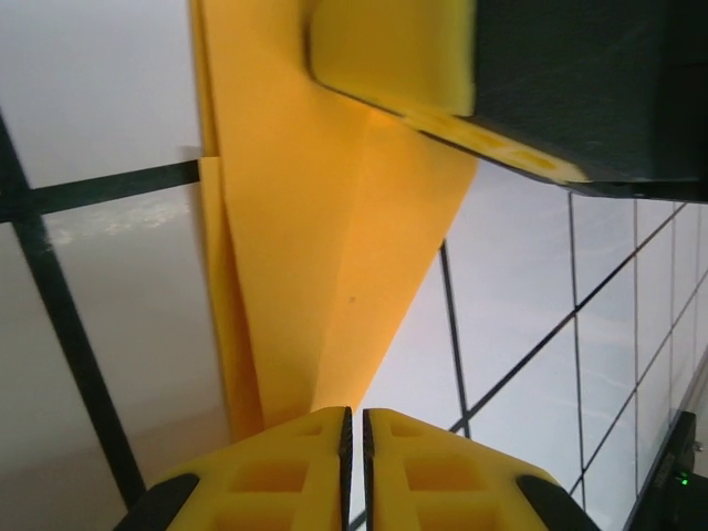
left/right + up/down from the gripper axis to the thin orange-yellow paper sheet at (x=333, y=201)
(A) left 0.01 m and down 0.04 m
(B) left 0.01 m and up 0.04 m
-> (B) left 0.01 m and up 0.04 m
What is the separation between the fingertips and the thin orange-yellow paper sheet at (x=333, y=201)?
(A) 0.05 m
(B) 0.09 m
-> (A) 0.05 m
